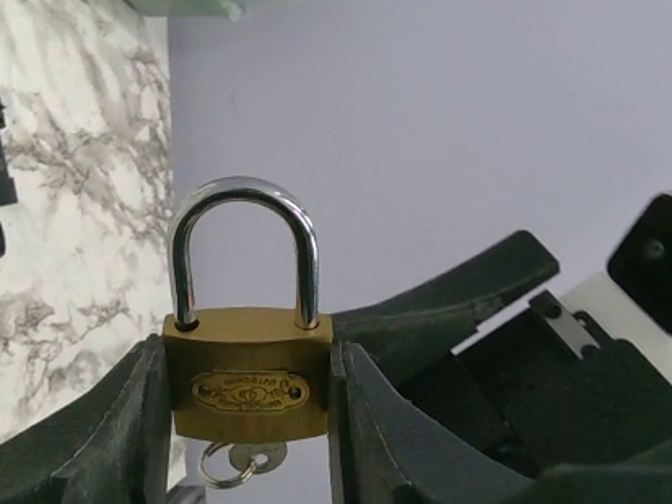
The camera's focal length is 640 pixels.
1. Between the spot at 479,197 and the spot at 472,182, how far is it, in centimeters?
1.9cm
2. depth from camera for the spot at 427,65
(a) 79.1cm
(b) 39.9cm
(a) 79.1cm
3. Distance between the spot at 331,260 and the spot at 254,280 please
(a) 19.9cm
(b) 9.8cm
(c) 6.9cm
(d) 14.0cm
(b) 9.8cm
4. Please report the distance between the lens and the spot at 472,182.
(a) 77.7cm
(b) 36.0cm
(a) 77.7cm
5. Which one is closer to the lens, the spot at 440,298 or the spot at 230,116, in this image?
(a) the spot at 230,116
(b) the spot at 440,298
(b) the spot at 440,298
